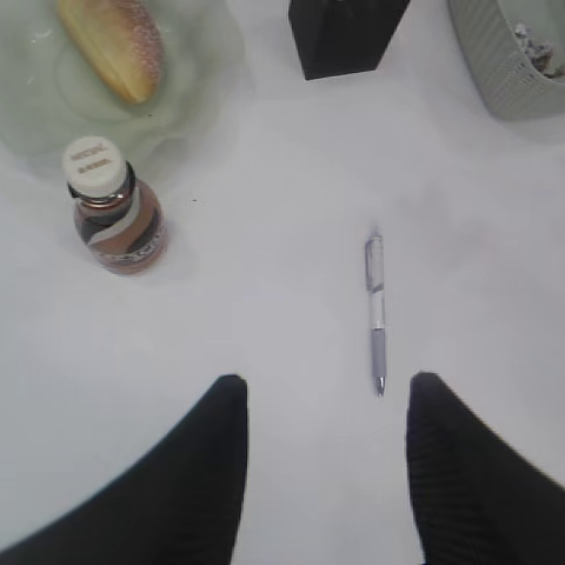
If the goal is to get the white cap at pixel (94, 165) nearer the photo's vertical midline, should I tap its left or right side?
left
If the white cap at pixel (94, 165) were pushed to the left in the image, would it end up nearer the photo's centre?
no
